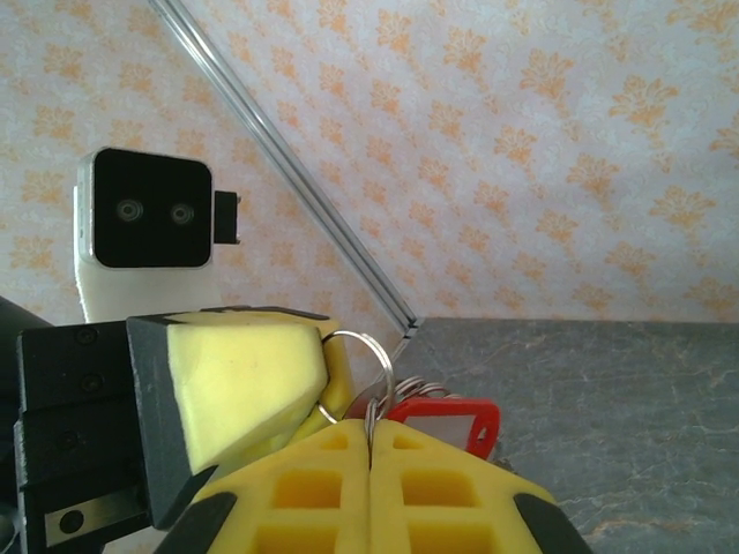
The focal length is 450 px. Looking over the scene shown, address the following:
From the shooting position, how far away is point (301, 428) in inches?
4.03

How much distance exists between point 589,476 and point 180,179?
49.6 centimetres

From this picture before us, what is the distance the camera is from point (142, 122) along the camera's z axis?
70.8 cm

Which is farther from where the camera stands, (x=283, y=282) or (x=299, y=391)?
(x=283, y=282)

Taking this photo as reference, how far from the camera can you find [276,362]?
0.333 ft

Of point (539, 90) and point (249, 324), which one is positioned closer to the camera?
point (249, 324)

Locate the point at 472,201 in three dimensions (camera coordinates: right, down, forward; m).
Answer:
(0.141, -0.103, 0.645)

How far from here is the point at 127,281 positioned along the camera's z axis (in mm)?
162

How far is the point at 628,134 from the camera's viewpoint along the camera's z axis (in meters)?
0.452

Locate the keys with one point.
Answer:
[445, 419]

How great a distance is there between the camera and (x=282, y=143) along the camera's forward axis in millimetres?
820

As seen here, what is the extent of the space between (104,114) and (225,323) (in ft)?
2.372

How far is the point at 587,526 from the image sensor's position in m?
0.436

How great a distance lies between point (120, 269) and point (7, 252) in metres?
0.599

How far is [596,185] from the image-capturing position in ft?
1.678

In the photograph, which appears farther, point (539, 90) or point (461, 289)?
point (461, 289)

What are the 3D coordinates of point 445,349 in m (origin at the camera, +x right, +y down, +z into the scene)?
(0.125, 0.134, 0.799)

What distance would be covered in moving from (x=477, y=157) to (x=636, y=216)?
0.201m
